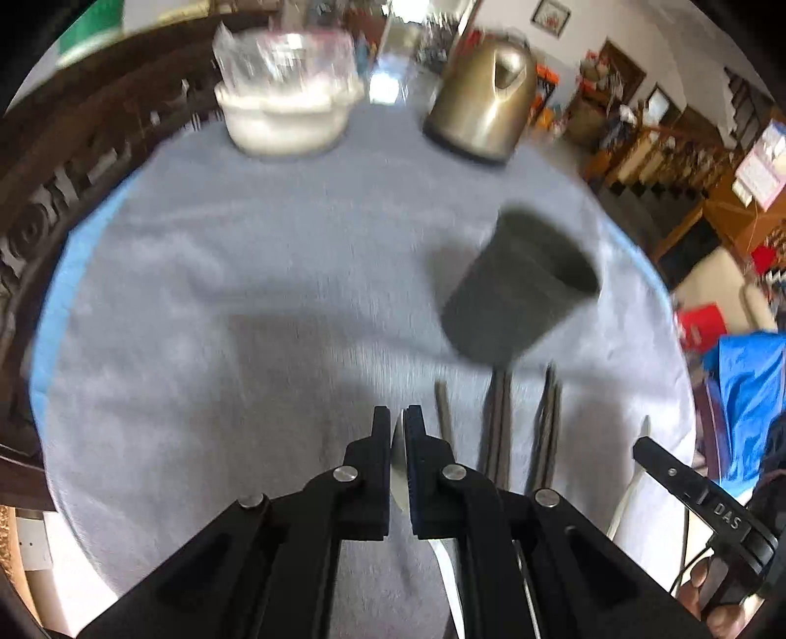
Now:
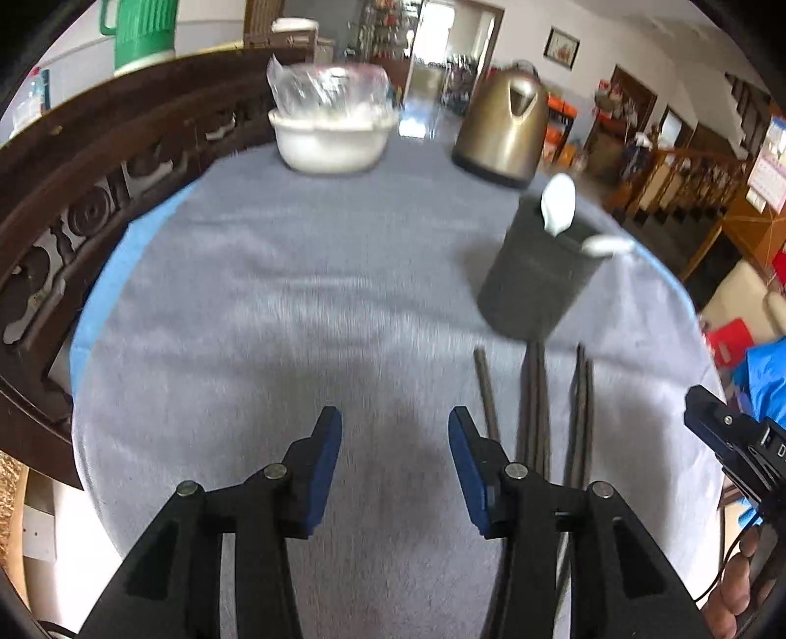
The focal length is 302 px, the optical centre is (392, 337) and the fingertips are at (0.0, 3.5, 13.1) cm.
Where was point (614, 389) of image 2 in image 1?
[583, 408]
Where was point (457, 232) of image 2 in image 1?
[424, 226]
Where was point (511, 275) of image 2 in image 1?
[483, 301]
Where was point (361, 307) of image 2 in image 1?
[312, 335]
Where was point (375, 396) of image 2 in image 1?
[328, 444]
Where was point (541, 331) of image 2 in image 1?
[509, 360]
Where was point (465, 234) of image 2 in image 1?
[433, 228]
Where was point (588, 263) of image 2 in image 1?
[566, 302]
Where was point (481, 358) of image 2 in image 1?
[442, 394]
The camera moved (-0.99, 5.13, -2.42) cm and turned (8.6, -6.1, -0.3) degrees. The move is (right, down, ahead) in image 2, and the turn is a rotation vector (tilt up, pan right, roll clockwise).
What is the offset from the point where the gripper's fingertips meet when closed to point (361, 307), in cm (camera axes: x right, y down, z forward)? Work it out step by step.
Match in image 1: (312, 335)
Lens distortion: small
With the camera's turn undone = (312, 335) rotated by (-8.6, 6.1, 0.3) degrees = (345, 380)
Parallax in y = 380 − 307 = 73 px
Pixels from centre = 380 − 337 = 43 px
Depth = (focal length × move down − pixels from centre × move ahead) ÷ parallax = (302 × 5.13 − 43 × (-2.42)) ÷ 73 = (1549.26 − (-104.06)) ÷ 73 = 1653.32 ÷ 73 = 22.6 cm
Right of the camera = (x − centre x) × depth ÷ focal length = (361 − 392) × 22.6 ÷ 302 = -2.3 cm
Down from the camera = (y − centre y) × depth ÷ focal length = (307 − 337) × 22.6 ÷ 302 = -2.2 cm
Offset = (right, down, depth) − fingertips = (-2.3, -2.2, 22.6) − (0.0, 3.5, 13.1) = (-2.3, -5.7, 9.5) cm
Between the fingers? no
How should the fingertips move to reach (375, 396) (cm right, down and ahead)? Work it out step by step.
Match in image 1: (328, 444)
Lens distortion: small
With the camera's turn undone = (328, 444) rotated by (-8.6, 6.1, 0.3) degrees = (357, 496)
Parallax in y = 496 − 396 = 100 px
Pixels from centre = 496 − 337 = 159 px
Depth = (focal length × move down − pixels from centre × move ahead) ÷ parallax = (302 × 5.13 − 159 × (-2.42)) ÷ 100 = (1549.26 − (-384.78)) ÷ 100 = 1934.04 ÷ 100 = 19.3 cm
Right of the camera = (x − centre x) × depth ÷ focal length = (375 − 392) × 19.3 ÷ 302 = -1.1 cm
Down from the camera = (y − centre y) × depth ÷ focal length = (396 − 337) × 19.3 ÷ 302 = 3.8 cm
Offset = (right, down, depth) − fingertips = (-1.1, 3.8, 19.3) − (0.0, 3.5, 13.1) = (-1.1, 0.3, 6.2) cm
Between the fingers? no
